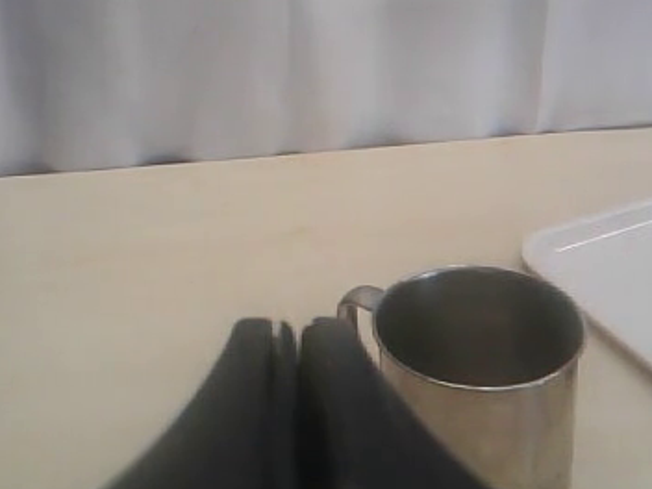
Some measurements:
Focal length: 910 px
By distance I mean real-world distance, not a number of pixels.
The distance from point (376,69) to point (406,160) is 0.071m.
Point (354,352) sits 0.106m from the camera.
Seen from the camera, of point (625,334) and point (212,462) the further one is point (625,334).
